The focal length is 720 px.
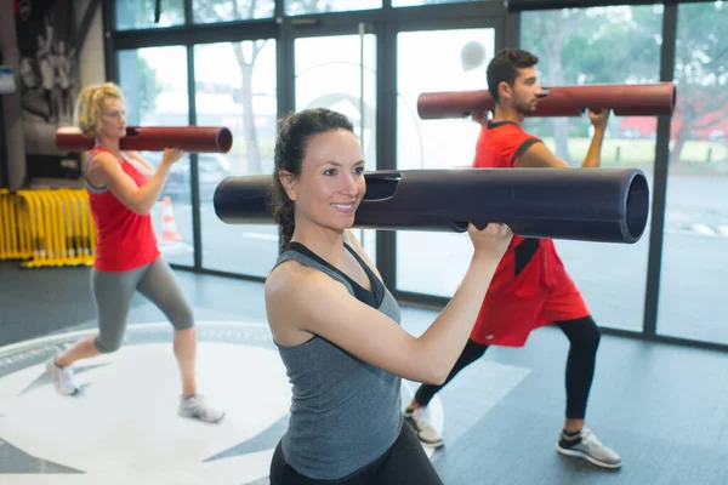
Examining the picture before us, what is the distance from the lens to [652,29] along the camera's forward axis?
13.8ft

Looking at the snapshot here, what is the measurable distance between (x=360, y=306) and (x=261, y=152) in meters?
4.90

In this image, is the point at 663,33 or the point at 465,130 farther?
the point at 465,130

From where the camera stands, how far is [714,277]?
4957 millimetres

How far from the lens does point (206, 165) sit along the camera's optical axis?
21.5 feet

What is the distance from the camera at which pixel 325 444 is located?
1.48 metres

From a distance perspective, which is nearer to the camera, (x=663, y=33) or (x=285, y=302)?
(x=285, y=302)

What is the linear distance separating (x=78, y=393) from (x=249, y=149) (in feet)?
10.1

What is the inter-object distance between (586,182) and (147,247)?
2335 mm

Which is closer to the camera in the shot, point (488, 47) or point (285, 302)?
point (285, 302)

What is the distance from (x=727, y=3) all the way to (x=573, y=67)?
92cm

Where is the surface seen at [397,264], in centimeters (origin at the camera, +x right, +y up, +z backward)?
(25, -17, -540)

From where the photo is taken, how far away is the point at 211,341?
4348mm

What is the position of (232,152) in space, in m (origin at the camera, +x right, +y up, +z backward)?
(-1.17, 0.80, -6.41)

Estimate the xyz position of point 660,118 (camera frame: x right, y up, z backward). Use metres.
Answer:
(1.73, 0.73, -4.21)

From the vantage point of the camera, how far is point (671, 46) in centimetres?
406

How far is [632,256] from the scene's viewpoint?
499 cm

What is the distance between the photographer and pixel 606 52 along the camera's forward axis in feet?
14.6

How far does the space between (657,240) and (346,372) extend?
133 inches

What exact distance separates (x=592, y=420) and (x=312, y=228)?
2.23m

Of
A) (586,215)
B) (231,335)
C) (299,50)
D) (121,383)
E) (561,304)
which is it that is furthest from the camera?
(299,50)

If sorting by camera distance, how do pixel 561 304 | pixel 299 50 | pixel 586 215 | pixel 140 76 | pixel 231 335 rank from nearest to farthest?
pixel 586 215
pixel 561 304
pixel 231 335
pixel 299 50
pixel 140 76

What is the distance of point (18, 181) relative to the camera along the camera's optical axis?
289 inches
